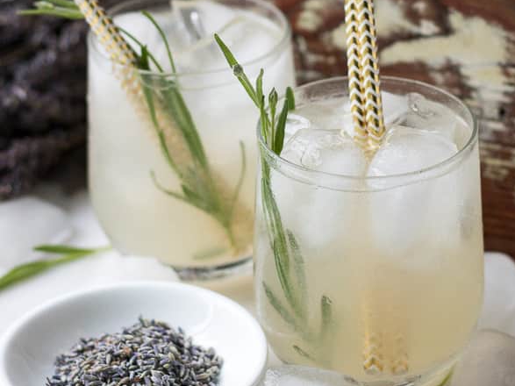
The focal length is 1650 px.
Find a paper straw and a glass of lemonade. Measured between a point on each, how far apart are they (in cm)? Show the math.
Paper straw: pixel (95, 19), depth ~ 66.9 cm
Glass of lemonade: pixel (370, 236), depth ~ 59.8 cm
Gap across the image ~ 13.5 cm
Depth gap = 66.9 - 59.8 = 7.1 cm
Straight-line distance = sqrt(gap across the image**2 + depth gap**2) = sqrt(13.5**2 + 7.1**2) = 15.3 cm
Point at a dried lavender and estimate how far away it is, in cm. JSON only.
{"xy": [134, 375], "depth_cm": 62.6}
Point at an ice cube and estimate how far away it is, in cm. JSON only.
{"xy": [411, 197], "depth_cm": 59.5}
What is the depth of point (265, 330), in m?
0.645
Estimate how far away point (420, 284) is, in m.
0.606
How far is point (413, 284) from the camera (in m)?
0.605
